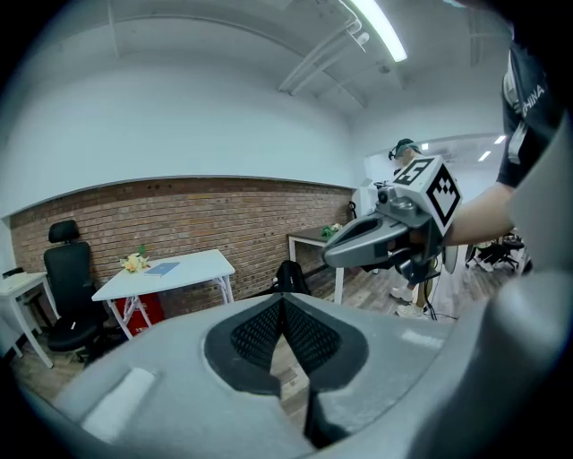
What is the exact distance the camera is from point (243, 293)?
1.447 meters

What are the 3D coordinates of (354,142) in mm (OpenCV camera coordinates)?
(1571, -1869, 2484)

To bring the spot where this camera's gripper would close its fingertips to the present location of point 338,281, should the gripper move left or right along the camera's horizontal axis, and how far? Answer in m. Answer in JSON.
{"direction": "right", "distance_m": 0.526}

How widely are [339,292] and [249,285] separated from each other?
39.40 inches

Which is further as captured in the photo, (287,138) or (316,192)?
(316,192)

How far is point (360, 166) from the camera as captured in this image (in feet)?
8.189

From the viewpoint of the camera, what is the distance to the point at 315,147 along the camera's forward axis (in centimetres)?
185.4

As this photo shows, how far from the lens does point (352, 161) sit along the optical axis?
2.489m

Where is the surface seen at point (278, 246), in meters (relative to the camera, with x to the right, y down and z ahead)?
(-0.058, 0.254, 1.710)

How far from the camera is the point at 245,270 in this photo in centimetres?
146.3

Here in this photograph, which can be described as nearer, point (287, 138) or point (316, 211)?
point (287, 138)

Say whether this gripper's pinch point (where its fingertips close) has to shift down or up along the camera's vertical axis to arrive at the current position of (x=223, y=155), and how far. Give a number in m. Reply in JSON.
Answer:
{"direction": "up", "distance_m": 0.743}

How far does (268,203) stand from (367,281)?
175.8cm

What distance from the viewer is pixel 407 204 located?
4.59 inches

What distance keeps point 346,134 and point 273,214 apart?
7.964 feet

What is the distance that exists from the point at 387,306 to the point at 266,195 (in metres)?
1.862

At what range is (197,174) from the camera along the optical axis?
1.038 m

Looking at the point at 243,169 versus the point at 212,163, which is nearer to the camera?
the point at 212,163

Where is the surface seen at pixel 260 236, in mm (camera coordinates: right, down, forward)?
(-271, 106, 1555)

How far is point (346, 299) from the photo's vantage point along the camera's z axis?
138.4cm

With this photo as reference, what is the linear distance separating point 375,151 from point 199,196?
310.7 centimetres

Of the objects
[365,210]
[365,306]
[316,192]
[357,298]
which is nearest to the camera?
[365,306]

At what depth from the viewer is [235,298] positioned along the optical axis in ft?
4.573

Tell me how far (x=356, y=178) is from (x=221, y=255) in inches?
112.97

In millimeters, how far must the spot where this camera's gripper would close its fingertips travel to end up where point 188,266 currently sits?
905

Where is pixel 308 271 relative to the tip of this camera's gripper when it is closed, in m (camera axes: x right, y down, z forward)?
(0.381, 0.634, 1.920)

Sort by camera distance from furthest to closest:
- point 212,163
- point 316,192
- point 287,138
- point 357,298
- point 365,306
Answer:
point 316,192 > point 287,138 > point 357,298 > point 365,306 > point 212,163
